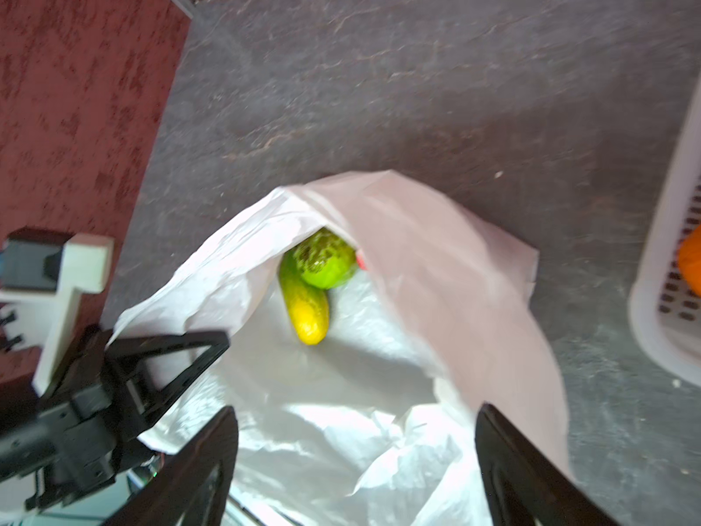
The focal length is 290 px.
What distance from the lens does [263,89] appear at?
50.1 centimetres

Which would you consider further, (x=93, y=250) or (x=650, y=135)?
(x=650, y=135)

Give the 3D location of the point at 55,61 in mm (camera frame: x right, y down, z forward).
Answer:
(-509, -326, 504)

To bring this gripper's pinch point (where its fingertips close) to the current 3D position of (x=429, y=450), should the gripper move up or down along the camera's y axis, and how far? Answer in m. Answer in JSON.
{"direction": "down", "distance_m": 0.092}

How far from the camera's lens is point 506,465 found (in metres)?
0.08

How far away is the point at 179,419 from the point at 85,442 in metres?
0.08

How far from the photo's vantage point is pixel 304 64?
0.47 metres

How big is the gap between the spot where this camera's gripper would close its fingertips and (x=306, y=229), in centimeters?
9.1

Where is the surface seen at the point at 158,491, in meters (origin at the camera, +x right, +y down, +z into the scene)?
(-0.041, 0.045, 0.064)

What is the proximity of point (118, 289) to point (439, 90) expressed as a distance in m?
0.67

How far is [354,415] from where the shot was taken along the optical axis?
0.28 m

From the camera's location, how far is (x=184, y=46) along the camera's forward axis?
0.62 m

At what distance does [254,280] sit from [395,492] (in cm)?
19.7

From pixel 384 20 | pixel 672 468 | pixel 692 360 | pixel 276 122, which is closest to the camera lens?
pixel 692 360

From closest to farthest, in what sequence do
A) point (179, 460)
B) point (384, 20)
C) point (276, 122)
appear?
point (179, 460) → point (384, 20) → point (276, 122)

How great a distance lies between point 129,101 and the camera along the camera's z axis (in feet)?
2.00

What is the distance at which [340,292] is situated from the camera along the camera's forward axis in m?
0.39

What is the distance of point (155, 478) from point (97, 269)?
177 mm

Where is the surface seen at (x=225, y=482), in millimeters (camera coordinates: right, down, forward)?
(-37, 60, 89)

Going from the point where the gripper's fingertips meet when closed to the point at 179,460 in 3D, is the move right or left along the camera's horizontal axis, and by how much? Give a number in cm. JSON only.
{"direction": "left", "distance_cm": 4.1}

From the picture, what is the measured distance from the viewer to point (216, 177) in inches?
20.43

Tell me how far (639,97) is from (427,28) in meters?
0.25

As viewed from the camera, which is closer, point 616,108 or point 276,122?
point 616,108

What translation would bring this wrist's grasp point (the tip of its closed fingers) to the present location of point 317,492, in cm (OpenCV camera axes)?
(-2.7, 13.1, 15.6)

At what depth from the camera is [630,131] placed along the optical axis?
28.4 centimetres

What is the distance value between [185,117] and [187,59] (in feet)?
0.42

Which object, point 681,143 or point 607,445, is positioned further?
point 607,445
